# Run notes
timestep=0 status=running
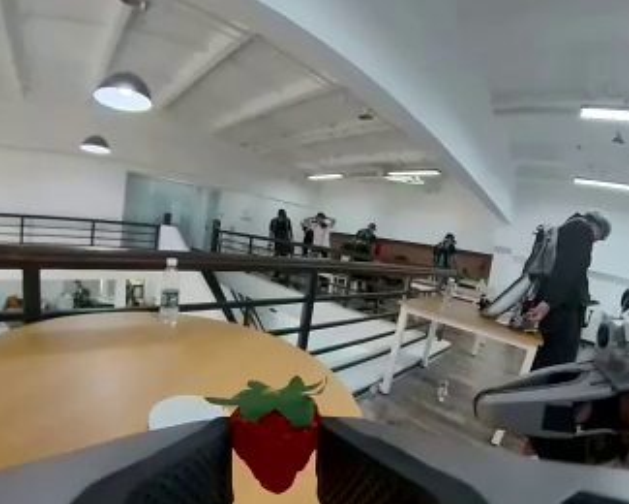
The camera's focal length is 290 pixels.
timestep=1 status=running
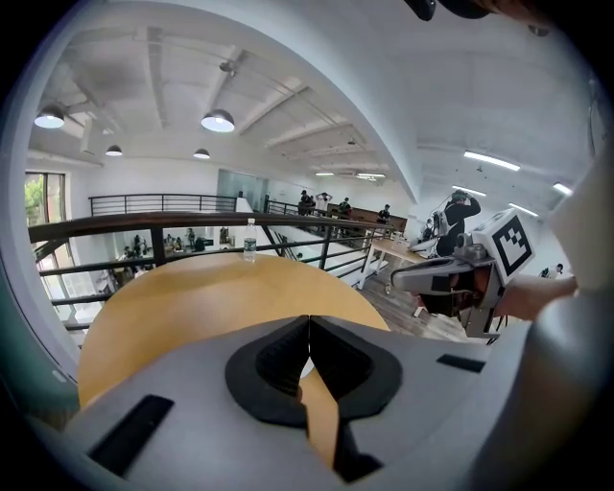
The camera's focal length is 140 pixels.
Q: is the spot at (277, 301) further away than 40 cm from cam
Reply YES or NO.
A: YES
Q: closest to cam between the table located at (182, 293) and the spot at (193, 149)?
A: the table located at (182, 293)
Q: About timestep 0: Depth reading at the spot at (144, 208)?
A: 594 cm
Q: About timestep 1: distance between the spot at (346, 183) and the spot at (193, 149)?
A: 651 cm
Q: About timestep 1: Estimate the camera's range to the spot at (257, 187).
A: 640 cm
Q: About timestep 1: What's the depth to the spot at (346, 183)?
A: 645 cm
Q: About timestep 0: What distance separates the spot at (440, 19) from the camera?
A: 243 cm
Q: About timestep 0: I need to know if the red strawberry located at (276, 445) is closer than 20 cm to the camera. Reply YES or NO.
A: YES
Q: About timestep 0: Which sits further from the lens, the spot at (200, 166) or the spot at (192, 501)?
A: the spot at (200, 166)
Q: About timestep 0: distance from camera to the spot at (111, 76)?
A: 196 cm
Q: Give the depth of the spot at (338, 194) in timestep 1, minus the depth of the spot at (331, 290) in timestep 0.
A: 133 cm
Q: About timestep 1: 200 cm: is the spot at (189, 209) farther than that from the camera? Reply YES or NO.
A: YES
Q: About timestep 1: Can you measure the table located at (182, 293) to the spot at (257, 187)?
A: 691 cm
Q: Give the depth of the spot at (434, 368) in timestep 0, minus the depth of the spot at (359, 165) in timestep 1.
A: -253 cm
